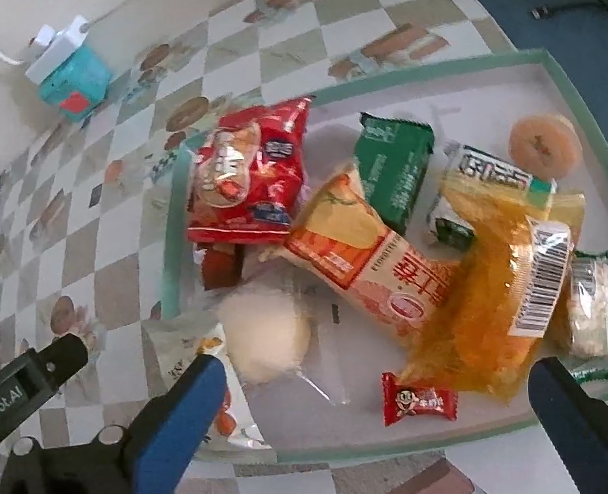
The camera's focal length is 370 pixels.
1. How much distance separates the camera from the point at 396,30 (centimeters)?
28.2
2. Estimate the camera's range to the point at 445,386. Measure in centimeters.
15.0
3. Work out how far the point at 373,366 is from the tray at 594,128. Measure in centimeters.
20.0
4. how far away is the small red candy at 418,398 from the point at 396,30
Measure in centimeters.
29.8
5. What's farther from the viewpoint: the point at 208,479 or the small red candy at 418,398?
point at 208,479
